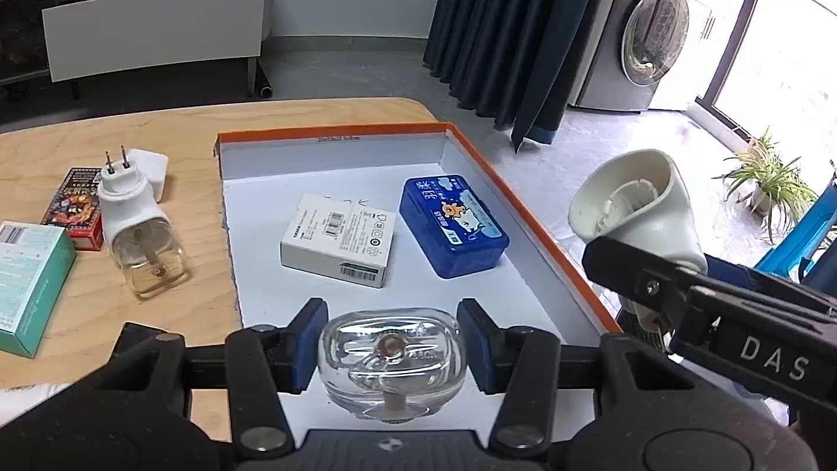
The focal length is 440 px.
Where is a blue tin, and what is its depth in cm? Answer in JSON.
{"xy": [452, 225], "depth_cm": 33.4}
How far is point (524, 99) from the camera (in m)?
1.243
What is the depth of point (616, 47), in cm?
156.9
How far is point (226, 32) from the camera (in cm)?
102.5
